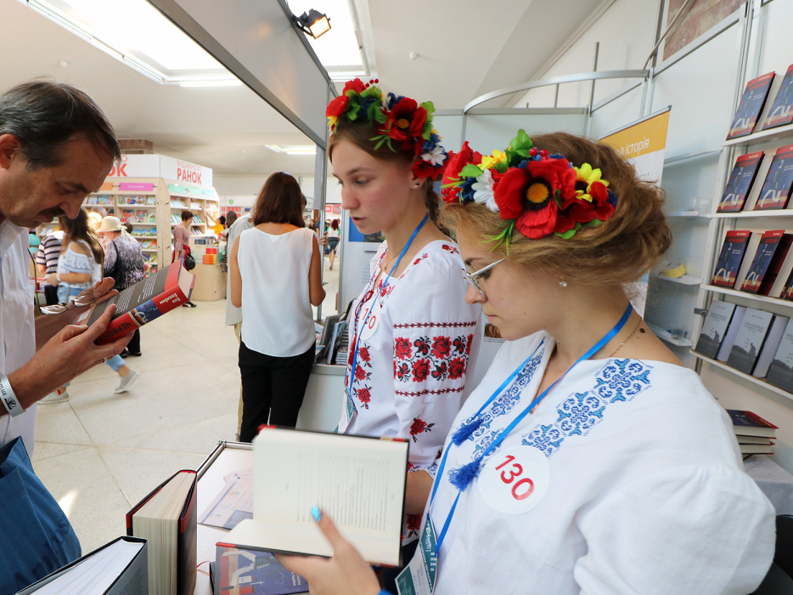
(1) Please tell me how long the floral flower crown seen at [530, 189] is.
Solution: 21.4 cm
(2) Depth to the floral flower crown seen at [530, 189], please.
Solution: 69.7 cm
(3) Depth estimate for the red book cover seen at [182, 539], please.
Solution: 78.6 cm
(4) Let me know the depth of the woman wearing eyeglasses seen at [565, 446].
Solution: 64.5 cm
